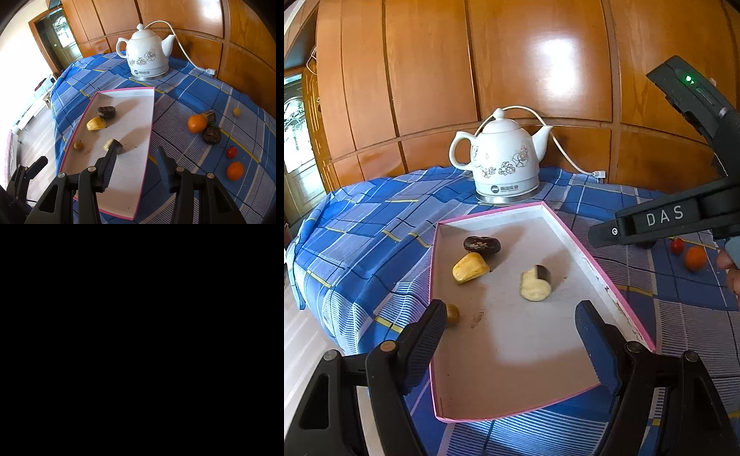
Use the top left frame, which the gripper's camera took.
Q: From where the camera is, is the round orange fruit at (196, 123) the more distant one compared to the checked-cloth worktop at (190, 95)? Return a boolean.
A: False
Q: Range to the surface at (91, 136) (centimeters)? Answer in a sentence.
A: The range from the camera to the surface at (91, 136) is 24.9 centimeters.
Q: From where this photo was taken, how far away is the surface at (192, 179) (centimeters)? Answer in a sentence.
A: The range from the camera to the surface at (192, 179) is 5.9 centimeters.
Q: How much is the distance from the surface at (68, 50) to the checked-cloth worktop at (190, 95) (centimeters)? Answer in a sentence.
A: The segment joining the surface at (68, 50) and the checked-cloth worktop at (190, 95) has a length of 455.7 centimeters.
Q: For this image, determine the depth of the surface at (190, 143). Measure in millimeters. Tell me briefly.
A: The surface at (190, 143) is at a depth of 195 millimeters.
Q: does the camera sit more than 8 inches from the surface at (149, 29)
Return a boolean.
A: True
